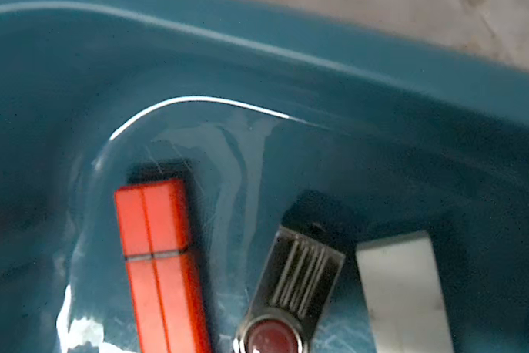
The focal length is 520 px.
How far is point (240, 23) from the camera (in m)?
0.064
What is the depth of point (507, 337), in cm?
12.4
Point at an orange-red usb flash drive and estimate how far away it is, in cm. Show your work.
Location: (151, 205)
Edge pixels: (133, 302), (200, 291)
Size in the image = √((200 − 133)² + (302 − 291)²) = 68 px
Real size ≈ 1.7 cm
Distance = focal length × real size / size in the image = 520 × 1.7 / 68 = 13.0 cm
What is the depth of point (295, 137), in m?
0.127
